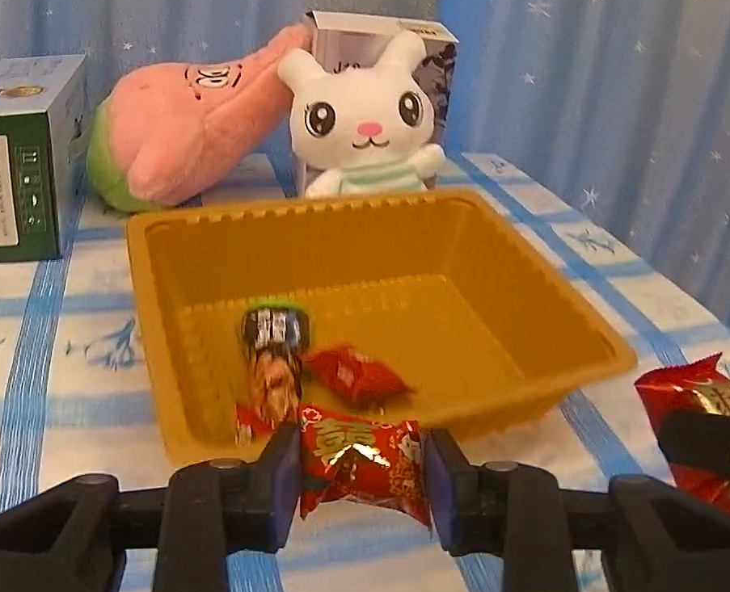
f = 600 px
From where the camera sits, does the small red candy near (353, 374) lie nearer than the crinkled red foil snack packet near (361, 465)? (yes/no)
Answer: No
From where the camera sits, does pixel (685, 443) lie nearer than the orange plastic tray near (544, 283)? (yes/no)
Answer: Yes
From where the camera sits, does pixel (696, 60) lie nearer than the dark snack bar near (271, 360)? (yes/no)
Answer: No
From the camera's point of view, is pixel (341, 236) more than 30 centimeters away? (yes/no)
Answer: Yes
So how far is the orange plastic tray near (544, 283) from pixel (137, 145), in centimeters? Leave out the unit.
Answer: 35.0
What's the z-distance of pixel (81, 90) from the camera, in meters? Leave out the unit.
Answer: 0.563
